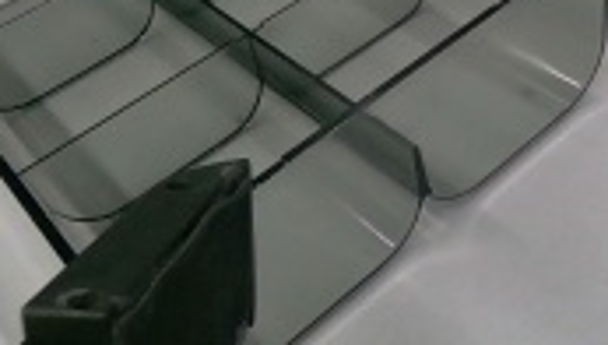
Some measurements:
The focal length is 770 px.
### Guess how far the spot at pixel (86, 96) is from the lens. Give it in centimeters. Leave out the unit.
23

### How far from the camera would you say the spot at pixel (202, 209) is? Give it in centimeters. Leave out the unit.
9

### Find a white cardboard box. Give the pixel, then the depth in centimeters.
not in view

